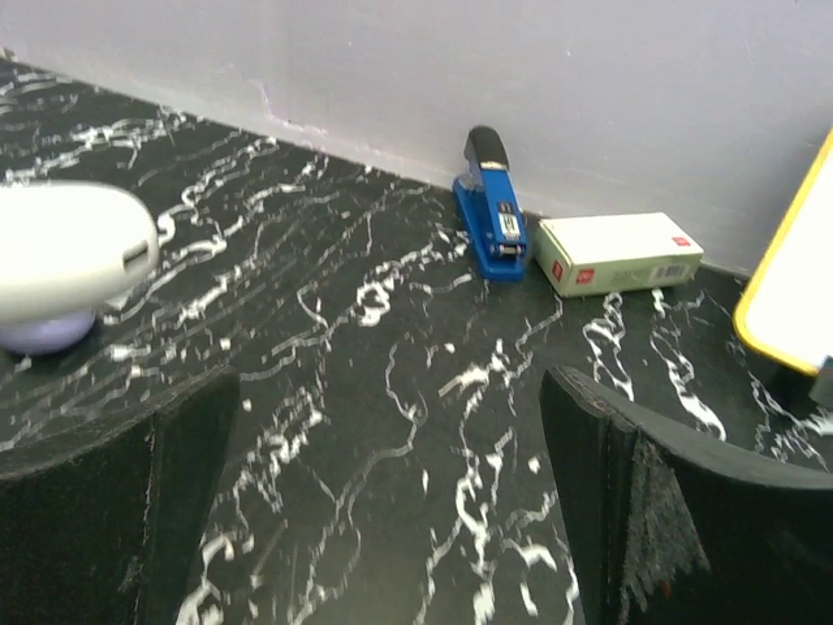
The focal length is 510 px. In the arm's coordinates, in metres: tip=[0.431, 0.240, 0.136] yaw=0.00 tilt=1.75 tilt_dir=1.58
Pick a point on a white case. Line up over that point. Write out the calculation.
White case: pixel (63, 255)
Going straight down, the gripper lands at: (367, 558)
Error right in the image ≈ -0.068 m
Error up in the image ≈ -0.017 m (as if seen from straight overhead; perspective puts the point's pixel above the landing spot)
Image right, in the arm's axes = (cos(yaw), sin(yaw)) = (cos(0.00), sin(0.00)) = (1.000, 0.000)
Image up, in the arm's axes = (-sin(yaw), cos(yaw)) = (0.000, 1.000)
Move = error right × image right + error up × image up = -0.068 × (1.000, 0.000) + (-0.017) × (0.000, 1.000) = (-0.068, -0.017) m
Goal = tip + move = (0.431, 0.240) + (-0.068, -0.017) = (0.363, 0.223) m
Distance to move = √((-0.068)² + (-0.017)²) = 0.070 m
Already lined up (within 0.02 m)? 0.070 ≥ 0.02, so no
